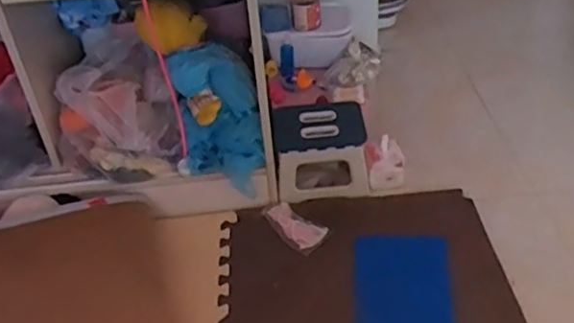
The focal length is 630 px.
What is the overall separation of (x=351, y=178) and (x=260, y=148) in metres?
0.276

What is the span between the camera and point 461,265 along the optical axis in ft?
4.469

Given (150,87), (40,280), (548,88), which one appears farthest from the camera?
(548,88)

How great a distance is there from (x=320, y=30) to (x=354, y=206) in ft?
1.603

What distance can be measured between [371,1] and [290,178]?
584 millimetres

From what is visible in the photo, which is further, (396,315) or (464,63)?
(464,63)

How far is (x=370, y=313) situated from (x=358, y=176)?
38.3 centimetres

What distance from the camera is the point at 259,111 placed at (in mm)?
1407

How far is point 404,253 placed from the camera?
1407 millimetres

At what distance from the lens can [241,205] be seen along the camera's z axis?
1531 millimetres

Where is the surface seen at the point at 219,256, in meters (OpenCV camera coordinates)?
(-0.151, 0.212, 1.429)

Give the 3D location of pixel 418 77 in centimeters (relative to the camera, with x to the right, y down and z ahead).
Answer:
(41.8, -26.8, 197.6)

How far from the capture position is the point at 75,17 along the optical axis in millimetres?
1493

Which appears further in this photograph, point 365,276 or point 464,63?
point 464,63

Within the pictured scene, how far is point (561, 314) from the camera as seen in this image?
1302mm

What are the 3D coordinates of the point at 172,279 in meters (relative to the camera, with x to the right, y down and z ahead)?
(-0.241, 0.249, 1.355)

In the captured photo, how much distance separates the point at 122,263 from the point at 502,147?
108.0 centimetres

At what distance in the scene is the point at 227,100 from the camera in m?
1.417

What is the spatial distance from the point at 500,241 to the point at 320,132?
0.483m

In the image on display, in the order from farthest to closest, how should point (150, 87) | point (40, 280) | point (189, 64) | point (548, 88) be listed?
point (548, 88) → point (150, 87) → point (189, 64) → point (40, 280)

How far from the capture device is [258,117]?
1.422m

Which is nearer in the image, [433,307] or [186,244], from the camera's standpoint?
[433,307]

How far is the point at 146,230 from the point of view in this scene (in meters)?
1.461
